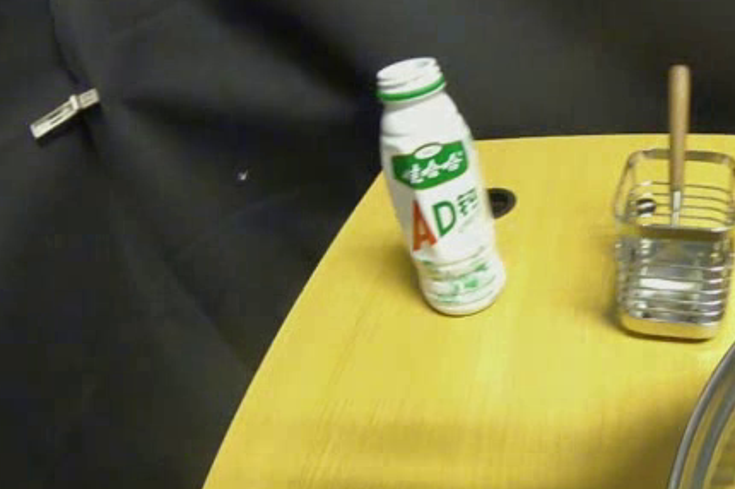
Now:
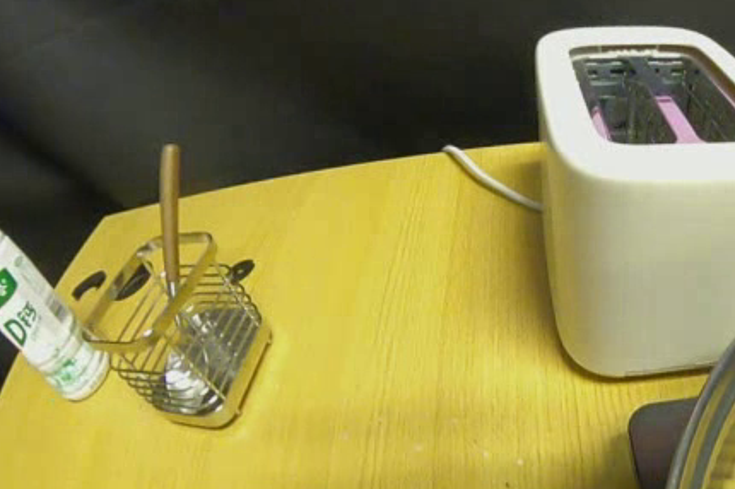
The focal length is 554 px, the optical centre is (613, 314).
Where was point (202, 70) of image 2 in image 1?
[541, 19]
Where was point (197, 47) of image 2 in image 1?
out of view
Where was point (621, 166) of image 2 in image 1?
out of view
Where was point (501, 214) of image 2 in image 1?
out of view
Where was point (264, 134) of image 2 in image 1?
[592, 94]
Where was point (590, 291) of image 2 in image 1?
out of view
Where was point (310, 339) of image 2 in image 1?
out of view
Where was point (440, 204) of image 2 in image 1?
out of view
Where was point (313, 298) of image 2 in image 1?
out of view
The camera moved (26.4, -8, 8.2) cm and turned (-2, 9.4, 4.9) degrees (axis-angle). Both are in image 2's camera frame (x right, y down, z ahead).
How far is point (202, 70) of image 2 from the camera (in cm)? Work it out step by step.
Same point in image 1: (541, 19)
Lens distortion: too large to triangulate
Estimated depth ≈ 43.9 cm
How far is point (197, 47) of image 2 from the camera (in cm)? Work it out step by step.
Same point in image 1: out of view, so can't triangulate
Estimated depth ≈ 41.2 cm
